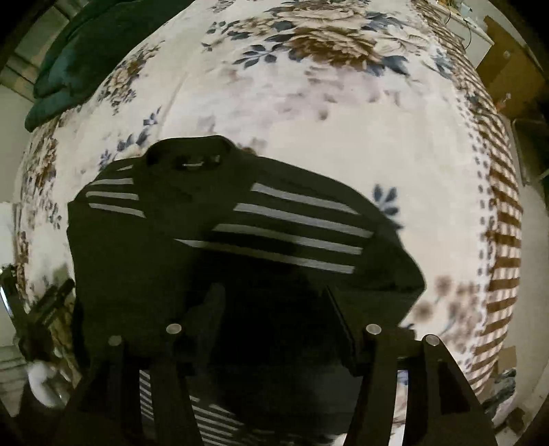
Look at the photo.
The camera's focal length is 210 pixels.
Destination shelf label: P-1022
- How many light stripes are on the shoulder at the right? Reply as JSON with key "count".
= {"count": 3}
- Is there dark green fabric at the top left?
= Yes, there is.
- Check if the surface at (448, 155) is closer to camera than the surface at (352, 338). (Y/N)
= N
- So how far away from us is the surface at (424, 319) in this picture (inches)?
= 6.7
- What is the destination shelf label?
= The destination shelf label is P-1022.
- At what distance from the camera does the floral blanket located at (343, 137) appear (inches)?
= 8.3
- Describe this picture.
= A black top is spread out on floral fabric, with a dark gripper reaching in over it.
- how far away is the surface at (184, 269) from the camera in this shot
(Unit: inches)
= 7.7
